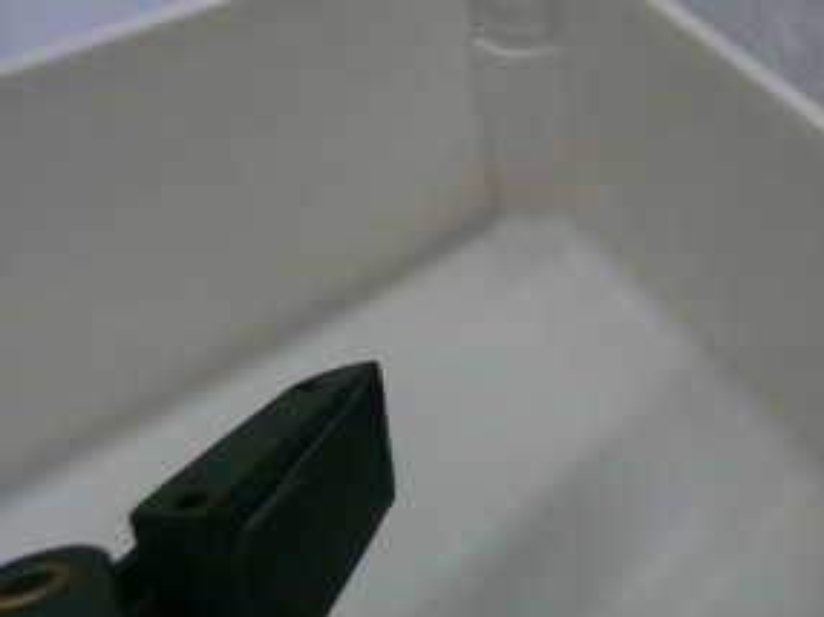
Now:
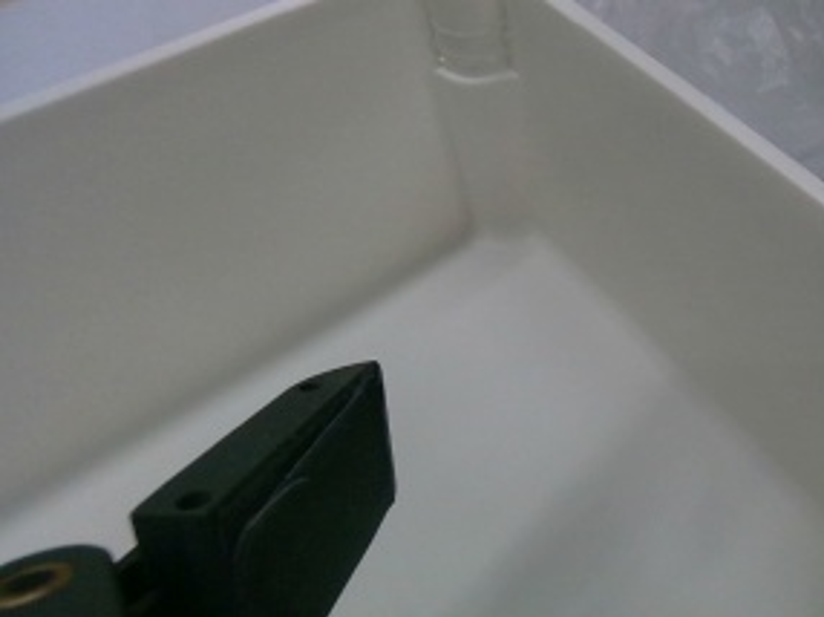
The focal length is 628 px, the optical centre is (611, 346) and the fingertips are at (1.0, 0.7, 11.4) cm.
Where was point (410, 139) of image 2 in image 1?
[441, 115]
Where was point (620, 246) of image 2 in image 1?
[657, 229]
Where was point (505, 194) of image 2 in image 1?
[535, 176]
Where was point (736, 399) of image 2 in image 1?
[761, 385]
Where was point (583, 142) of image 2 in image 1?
[629, 121]
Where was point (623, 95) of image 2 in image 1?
[681, 70]
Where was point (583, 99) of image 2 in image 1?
[634, 75]
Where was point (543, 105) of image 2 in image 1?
[586, 82]
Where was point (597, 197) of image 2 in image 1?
[638, 179]
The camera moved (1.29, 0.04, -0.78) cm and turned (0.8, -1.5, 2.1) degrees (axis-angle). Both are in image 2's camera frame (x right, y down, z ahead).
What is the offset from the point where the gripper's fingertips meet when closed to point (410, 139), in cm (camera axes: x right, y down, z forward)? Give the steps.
In image 1: (441, 115)
Lens distortion: small
Corrected for the turn = (441, 115) rotated by (-0.8, 1.5, -2.1) degrees = (451, 132)
Disparity in x = 451 - 410 = 41 px
Pixels from centre = 451 - 611 = -160 px
Depth = (focal length * move right - pixels from centre * move ahead) / disparity = (628 * 1.29 - (-160) * (-0.78)) / 41 = (810.12 - 124.8) / 41 = 685.32 / 41 = 16.7 cm
Right of the camera = (x - centre x) * depth / focal length = (410 - 611) * 16.7 / 628 = -5.3 cm
Down from the camera = (y - centre y) * depth / focal length = (139 - 346) * 16.7 / 628 = -5.5 cm
Offset = (right, down, depth) - fingertips = (-5.3, -5.5, 16.7) - (1.0, 0.7, 11.4) = (-6.3, -6.2, 5.3) cm
Between the fingers? no
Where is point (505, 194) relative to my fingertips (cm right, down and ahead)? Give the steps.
In image 1: (535, 176)
Lens distortion: small
Corrected for the turn = (535, 176) rotated by (-0.8, 1.5, -2.1) degrees = (546, 188)
Disparity in x = 546 - 505 = 41 px
Pixels from centre = 546 - 611 = -65 px
Depth = (focal length * move right - pixels from centre * move ahead) / disparity = (628 * 1.29 - (-65) * (-0.78)) / 41 = (810.12 - 50.7) / 41 = 759.42 / 41 = 18.5 cm
Right of the camera = (x - centre x) * depth / focal length = (505 - 611) * 18.5 / 628 = -3.1 cm
Down from the camera = (y - centre y) * depth / focal length = (194 - 346) * 18.5 / 628 = -4.5 cm
Offset = (right, down, depth) - fingertips = (-3.1, -4.5, 18.5) - (1.0, 0.7, 11.4) = (-4.1, -5.2, 7.1) cm
Between the fingers? no
